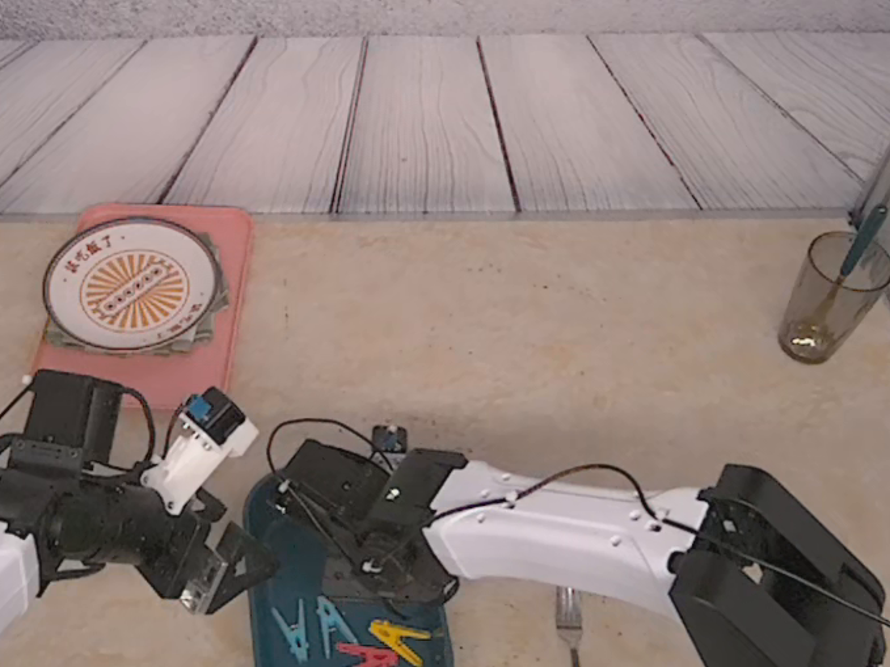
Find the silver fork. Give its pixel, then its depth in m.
(570, 623), 0.905 m
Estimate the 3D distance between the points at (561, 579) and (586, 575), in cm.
2.0
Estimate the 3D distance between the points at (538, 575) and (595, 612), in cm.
36.3
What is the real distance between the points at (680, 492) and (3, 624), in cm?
38.7
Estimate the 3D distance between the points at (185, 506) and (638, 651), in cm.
44.4
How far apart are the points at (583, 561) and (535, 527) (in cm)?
3.7
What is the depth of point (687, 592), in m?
0.498
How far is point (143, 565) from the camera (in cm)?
72.3
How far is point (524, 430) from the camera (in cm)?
103.7
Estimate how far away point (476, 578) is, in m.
0.632
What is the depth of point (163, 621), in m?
0.907
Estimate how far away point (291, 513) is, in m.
0.732
